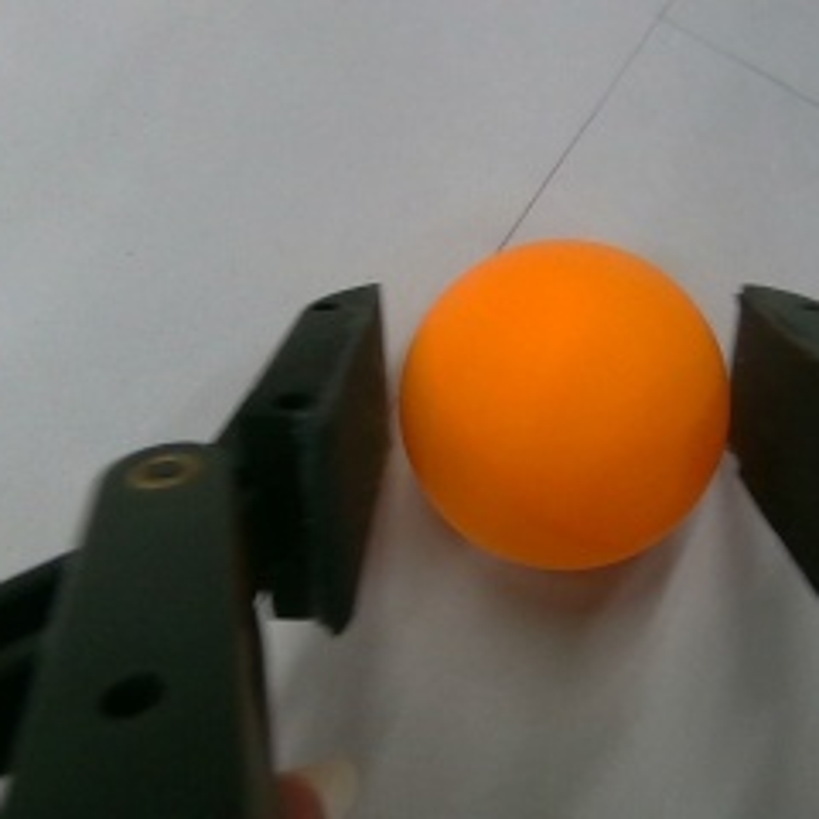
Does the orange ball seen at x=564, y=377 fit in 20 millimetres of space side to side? no
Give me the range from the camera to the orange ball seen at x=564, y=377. 80 millimetres
